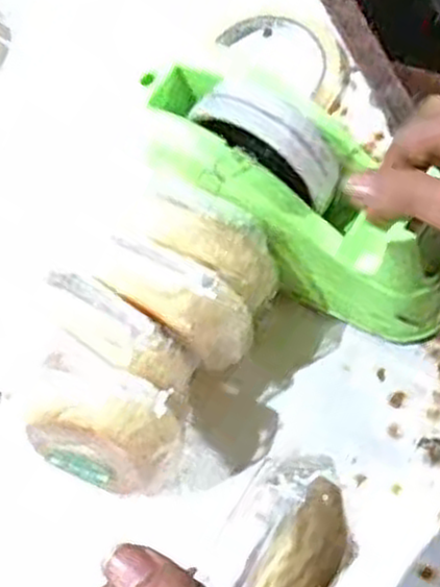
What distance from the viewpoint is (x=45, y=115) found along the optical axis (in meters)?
0.604

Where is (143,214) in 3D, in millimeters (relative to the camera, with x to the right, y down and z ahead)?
(-39, -40, 443)

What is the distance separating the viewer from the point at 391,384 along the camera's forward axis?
0.473 m

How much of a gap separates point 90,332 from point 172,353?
4.2 cm

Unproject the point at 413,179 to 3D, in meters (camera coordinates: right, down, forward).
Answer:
(0.091, -0.053, 0.384)

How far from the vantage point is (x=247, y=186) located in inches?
16.84

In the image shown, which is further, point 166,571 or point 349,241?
point 349,241

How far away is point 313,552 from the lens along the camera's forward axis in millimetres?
242

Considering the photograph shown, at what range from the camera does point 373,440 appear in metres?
0.460

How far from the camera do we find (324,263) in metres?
0.441

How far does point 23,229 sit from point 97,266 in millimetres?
155

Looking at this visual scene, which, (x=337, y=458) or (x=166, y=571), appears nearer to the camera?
(x=166, y=571)

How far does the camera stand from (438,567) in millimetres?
427

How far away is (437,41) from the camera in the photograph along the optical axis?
3.141 feet

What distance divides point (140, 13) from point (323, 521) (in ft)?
1.530

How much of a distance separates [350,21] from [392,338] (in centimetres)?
23.2

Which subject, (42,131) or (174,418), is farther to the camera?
(42,131)

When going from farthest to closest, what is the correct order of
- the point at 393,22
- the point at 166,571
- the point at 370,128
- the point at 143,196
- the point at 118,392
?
the point at 393,22, the point at 370,128, the point at 143,196, the point at 118,392, the point at 166,571

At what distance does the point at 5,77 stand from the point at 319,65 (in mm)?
219

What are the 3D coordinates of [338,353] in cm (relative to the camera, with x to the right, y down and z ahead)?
(7.1, 3.7, 48.5)

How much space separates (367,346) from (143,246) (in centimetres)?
14.8

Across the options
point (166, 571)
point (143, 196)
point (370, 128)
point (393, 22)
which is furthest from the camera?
point (393, 22)

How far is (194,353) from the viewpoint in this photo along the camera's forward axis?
43.2 centimetres
